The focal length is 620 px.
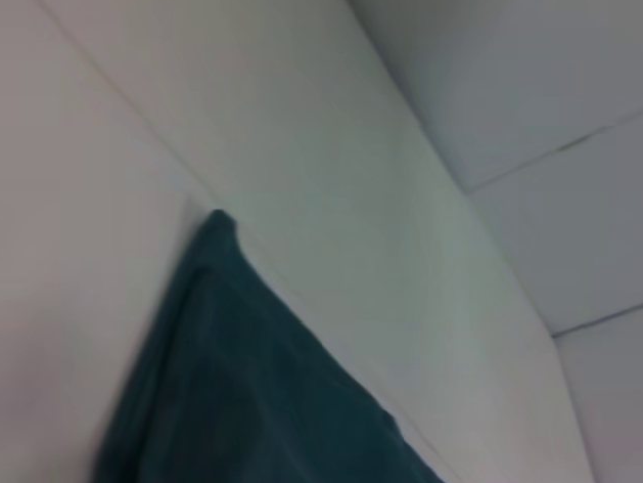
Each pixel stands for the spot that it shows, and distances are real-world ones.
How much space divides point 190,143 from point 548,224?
31.31 inches

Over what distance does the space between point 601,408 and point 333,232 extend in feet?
2.538

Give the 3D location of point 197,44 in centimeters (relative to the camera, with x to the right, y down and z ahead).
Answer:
(-7.9, -12.6, 40.1)

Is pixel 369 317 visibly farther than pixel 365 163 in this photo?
No

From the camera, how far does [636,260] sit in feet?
3.396

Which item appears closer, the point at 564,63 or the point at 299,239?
the point at 299,239

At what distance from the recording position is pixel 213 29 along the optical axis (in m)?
0.431

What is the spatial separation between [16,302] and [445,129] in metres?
0.793

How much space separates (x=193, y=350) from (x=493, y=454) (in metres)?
0.406

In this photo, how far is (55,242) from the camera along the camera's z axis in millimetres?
231

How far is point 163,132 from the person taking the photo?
32.4 centimetres

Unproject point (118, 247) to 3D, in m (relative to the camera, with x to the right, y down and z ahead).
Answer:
(-0.084, 0.002, 0.259)

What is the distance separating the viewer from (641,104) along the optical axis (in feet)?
2.862

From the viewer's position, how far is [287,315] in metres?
0.351

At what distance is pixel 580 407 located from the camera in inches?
41.50

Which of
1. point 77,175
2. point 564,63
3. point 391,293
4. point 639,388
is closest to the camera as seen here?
point 77,175

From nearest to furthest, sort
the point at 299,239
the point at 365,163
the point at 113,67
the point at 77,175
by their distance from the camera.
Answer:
1. the point at 77,175
2. the point at 113,67
3. the point at 299,239
4. the point at 365,163

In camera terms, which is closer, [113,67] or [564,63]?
[113,67]

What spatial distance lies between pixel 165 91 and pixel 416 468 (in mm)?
288

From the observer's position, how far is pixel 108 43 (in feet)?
1.033

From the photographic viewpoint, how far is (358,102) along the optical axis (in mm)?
674

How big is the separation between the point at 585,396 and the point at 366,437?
81.7 cm

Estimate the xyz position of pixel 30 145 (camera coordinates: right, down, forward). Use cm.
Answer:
(-11.2, -3.7, 24.0)
